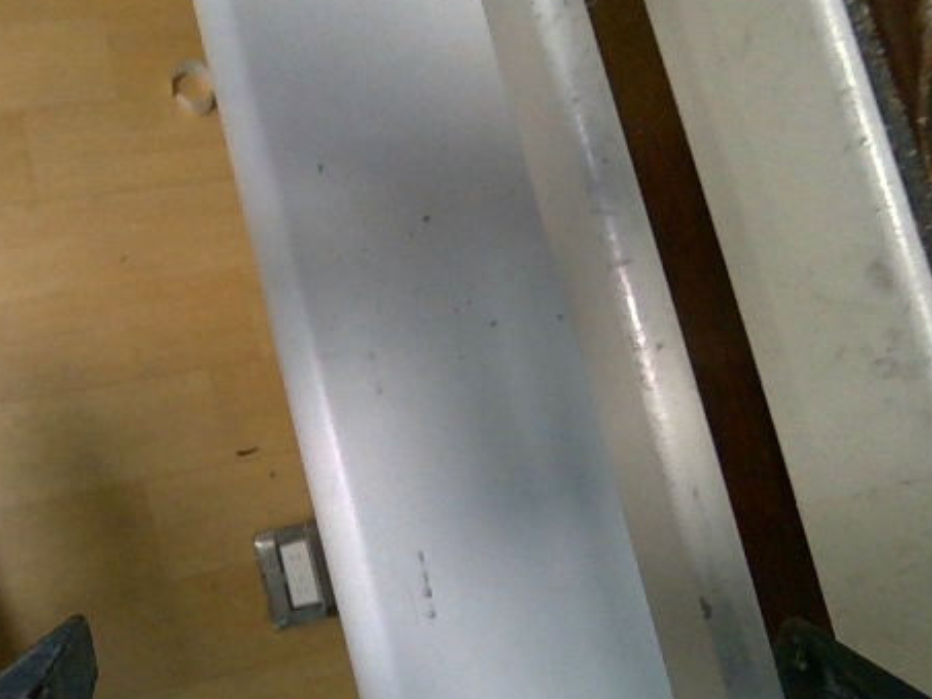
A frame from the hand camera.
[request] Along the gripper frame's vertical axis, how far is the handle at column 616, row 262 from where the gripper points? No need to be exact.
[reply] Up: 4 cm.
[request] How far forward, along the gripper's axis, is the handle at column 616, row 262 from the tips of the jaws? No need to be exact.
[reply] Approx. 2 cm.
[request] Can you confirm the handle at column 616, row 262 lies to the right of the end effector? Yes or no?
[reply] Yes.
